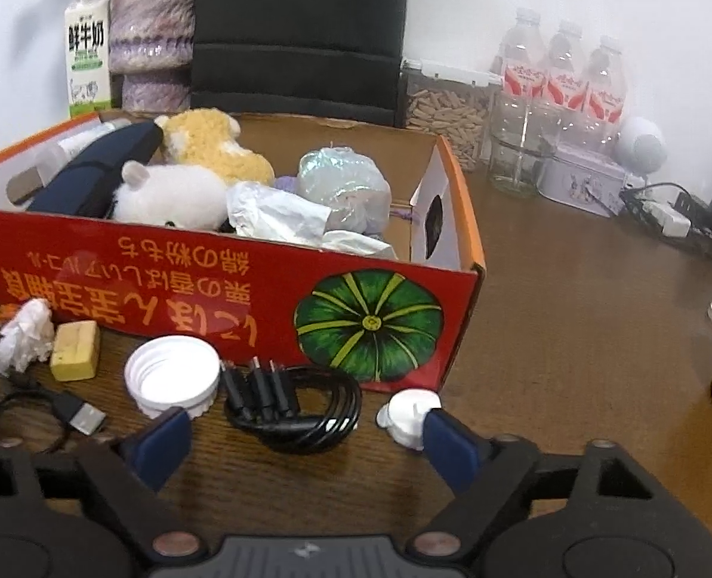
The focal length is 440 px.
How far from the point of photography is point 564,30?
18.37 inches

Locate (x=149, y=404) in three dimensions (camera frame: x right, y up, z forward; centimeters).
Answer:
(-8.2, -4.6, 16.0)

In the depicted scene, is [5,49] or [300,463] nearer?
[300,463]

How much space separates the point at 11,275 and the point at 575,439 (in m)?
0.303

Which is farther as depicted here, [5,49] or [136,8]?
[5,49]

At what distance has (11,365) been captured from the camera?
160mm

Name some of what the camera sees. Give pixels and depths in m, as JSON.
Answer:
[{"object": "green pumpkin", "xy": [370, 324], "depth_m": 0.176}, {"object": "yellow sponge block", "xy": [73, 351], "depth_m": 0.175}, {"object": "larger white ribbed jar lid", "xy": [172, 376], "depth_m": 0.170}, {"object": "crumpled white tissue", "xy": [25, 336], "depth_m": 0.162}, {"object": "small white plug adapter", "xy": [406, 415], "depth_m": 0.178}]

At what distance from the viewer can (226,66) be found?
18.65 inches

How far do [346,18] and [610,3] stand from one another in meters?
0.379

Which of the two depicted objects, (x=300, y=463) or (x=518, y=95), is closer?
(x=300, y=463)

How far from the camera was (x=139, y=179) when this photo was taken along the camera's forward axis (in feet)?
0.738

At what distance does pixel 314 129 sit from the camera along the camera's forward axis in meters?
0.354

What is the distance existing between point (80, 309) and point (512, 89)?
0.514m

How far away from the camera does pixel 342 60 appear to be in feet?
1.497

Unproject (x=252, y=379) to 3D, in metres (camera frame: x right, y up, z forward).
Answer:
(-0.043, -0.037, 0.177)

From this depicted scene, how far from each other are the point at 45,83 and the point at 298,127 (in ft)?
2.026

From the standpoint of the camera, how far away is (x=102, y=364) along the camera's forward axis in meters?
0.186

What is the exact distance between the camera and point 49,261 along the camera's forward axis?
6.94 inches
